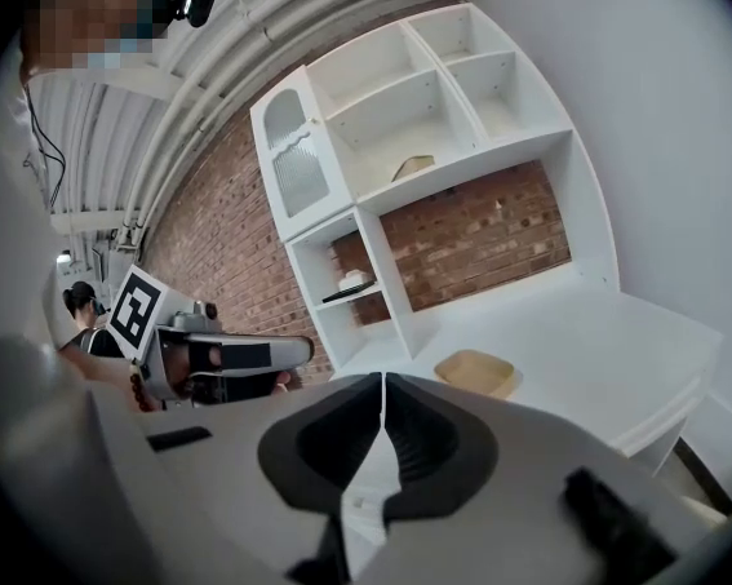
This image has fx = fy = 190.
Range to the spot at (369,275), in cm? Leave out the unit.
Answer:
84.5
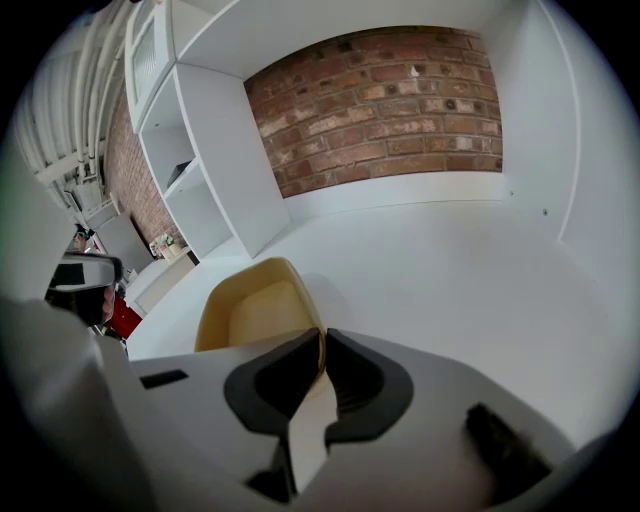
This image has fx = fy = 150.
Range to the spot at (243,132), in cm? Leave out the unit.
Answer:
31.3
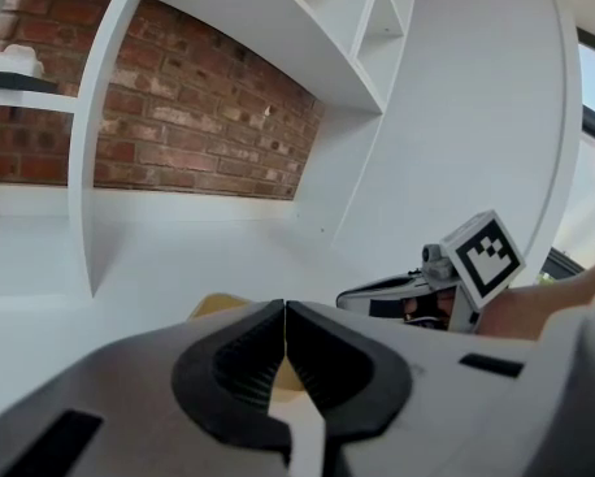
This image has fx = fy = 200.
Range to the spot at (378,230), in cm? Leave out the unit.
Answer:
67.4
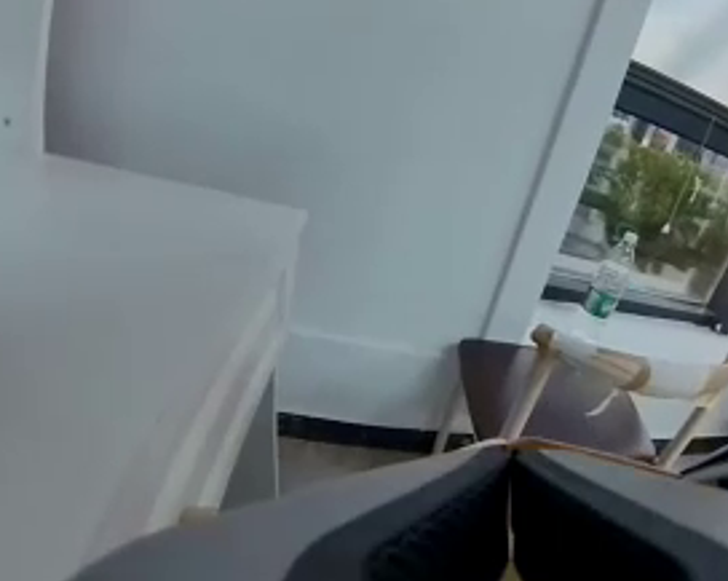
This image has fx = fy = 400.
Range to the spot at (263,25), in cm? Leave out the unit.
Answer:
66.2
